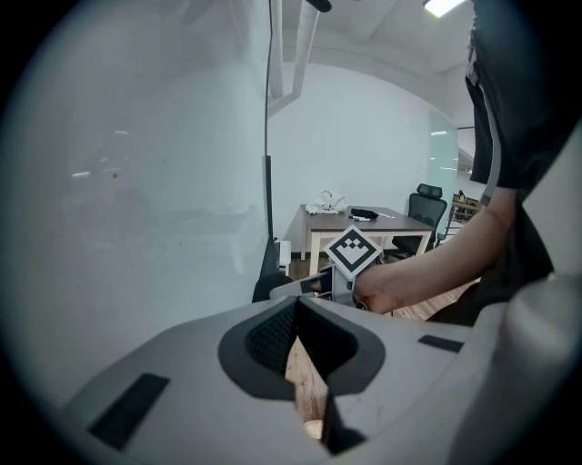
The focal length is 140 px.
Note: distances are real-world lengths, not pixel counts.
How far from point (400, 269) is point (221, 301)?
0.227m

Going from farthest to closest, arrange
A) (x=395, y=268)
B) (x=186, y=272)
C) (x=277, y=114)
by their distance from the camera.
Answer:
1. (x=277, y=114)
2. (x=395, y=268)
3. (x=186, y=272)

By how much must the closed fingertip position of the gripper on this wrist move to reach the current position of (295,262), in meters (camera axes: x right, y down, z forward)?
(0.012, 0.377, 1.663)

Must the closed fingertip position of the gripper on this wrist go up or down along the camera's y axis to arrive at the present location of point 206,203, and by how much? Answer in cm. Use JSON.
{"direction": "up", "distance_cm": 7.6}

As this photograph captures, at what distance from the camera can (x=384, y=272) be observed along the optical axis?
0.550ft

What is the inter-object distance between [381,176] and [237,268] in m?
1.909

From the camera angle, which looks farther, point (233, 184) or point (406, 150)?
point (406, 150)

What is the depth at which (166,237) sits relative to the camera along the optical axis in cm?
6.1

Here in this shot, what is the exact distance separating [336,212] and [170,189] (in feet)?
4.368

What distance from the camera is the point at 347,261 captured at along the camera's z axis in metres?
0.183

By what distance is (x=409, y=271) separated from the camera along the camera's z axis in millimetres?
153

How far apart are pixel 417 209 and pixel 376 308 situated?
2.040m

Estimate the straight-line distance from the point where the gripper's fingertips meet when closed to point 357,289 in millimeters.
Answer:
105

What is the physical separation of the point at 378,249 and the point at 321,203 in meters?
1.180

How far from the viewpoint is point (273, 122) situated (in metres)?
1.288

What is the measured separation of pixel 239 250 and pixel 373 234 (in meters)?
0.980

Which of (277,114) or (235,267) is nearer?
(235,267)

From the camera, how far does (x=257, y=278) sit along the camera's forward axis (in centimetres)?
30.6

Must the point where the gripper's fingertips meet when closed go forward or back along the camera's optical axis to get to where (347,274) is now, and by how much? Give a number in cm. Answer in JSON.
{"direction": "forward", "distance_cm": 6.3}

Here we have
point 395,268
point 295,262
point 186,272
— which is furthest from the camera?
point 295,262

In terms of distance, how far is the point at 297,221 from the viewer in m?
1.698

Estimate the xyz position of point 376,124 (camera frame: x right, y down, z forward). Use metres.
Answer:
(0.990, -1.273, 1.263)

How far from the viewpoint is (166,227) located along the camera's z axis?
6.1 cm

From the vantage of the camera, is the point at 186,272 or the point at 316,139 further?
the point at 316,139

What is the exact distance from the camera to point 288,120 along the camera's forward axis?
128.3cm

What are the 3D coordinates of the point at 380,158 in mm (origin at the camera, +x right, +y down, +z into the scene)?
(1068, -886, 1412)

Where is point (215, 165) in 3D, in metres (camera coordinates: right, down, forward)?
(-0.077, -0.064, 0.118)
